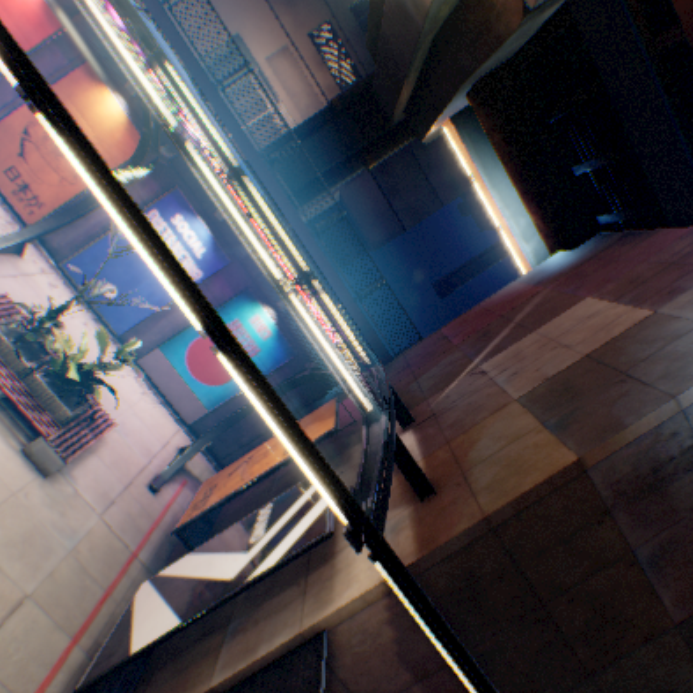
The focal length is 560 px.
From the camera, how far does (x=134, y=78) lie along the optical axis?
7904 millimetres

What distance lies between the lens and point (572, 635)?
25.0ft

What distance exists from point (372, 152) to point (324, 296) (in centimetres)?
1724

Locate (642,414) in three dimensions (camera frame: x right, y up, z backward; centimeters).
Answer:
(402, -93, -712)

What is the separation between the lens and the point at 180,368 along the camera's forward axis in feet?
62.7

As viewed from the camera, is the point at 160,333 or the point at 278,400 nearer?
the point at 278,400

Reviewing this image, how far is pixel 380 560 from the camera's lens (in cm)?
546

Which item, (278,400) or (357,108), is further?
(357,108)

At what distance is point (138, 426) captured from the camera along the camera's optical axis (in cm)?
1702

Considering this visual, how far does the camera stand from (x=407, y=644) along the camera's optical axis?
7.64 m

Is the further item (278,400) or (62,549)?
(62,549)

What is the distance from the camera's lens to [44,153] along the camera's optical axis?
59.3ft

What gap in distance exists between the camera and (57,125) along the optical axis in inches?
191

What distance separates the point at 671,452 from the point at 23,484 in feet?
38.7

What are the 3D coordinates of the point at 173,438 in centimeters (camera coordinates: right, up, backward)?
(-534, -302, -1841)

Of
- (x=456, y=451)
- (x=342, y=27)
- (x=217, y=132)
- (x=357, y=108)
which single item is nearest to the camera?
(x=456, y=451)

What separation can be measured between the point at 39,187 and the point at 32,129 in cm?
158

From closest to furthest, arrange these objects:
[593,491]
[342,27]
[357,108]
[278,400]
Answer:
[278,400] < [593,491] < [357,108] < [342,27]

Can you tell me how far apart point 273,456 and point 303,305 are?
6.13 metres

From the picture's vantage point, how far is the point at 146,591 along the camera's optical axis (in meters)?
10.2

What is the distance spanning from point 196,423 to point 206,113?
11.0 m

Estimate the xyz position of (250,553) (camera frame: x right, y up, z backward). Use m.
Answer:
(-1.46, -3.28, -8.84)

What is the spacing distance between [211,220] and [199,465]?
7.79 m
